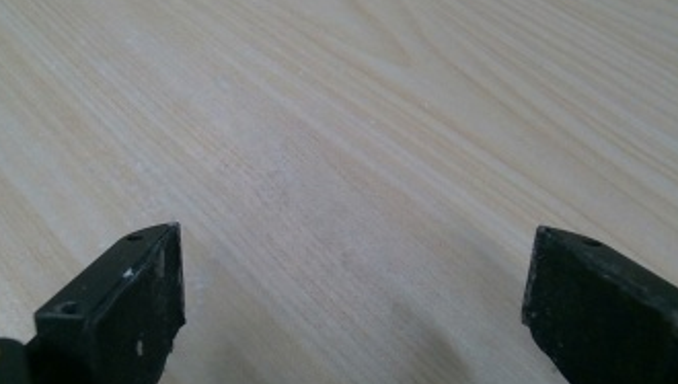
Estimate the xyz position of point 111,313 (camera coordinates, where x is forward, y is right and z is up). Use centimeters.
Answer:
(6.2, -3.3, -1.8)

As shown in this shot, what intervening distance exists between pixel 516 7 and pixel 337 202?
12.6 centimetres

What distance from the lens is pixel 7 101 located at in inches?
5.41

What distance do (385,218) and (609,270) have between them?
0.223ft

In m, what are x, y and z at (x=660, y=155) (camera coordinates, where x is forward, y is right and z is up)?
(0.166, 0.114, 0.013)

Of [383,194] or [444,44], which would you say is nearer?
[383,194]

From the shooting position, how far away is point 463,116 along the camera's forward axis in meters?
0.162

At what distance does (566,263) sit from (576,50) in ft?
0.446

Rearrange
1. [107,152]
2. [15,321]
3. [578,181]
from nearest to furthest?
[15,321] < [107,152] < [578,181]

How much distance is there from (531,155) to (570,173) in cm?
1.4

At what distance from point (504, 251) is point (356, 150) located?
0.055 meters

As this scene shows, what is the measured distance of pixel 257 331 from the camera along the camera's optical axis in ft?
0.376

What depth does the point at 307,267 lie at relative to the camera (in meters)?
0.125

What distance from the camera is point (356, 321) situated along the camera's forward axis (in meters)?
0.120

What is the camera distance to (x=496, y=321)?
0.126 metres

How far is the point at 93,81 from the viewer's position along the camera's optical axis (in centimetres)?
14.6

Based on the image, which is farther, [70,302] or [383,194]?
[383,194]

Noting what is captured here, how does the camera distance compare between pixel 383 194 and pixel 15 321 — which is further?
pixel 383 194

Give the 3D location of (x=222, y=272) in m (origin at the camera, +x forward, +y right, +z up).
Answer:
(0.121, -0.032, -0.022)

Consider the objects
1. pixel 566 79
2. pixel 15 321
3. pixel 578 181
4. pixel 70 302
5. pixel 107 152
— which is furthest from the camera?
pixel 566 79

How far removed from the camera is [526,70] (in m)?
0.179

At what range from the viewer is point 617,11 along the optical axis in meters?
0.206

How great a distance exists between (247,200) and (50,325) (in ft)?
0.258
